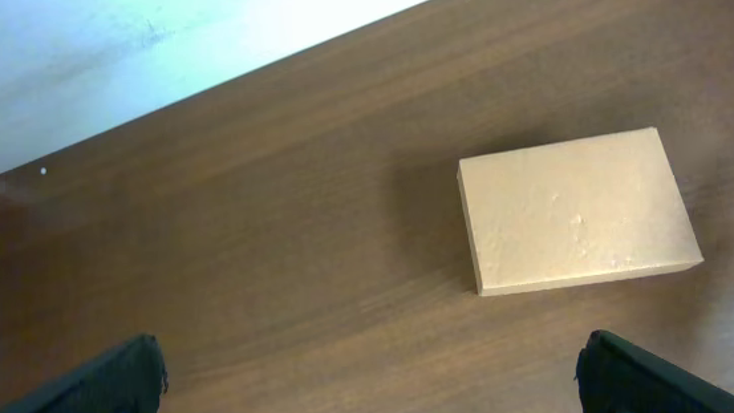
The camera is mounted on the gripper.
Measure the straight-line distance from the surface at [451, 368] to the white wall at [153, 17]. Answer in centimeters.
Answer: 55.6
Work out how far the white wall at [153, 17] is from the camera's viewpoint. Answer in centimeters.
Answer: 54.0
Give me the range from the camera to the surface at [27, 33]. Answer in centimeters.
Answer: 51.0
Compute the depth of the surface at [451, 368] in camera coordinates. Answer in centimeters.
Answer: 48.3
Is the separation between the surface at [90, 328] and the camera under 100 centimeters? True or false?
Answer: True.
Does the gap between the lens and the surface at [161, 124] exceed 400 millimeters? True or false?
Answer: True.
